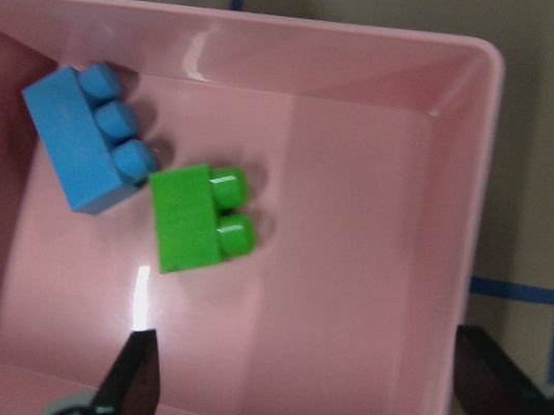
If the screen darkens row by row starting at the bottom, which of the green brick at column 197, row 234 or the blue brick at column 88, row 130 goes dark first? the green brick
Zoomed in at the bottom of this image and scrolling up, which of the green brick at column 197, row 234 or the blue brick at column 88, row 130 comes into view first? the green brick
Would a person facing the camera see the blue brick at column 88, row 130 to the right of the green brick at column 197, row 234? yes
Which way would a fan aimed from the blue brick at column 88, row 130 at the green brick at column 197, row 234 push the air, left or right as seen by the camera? right
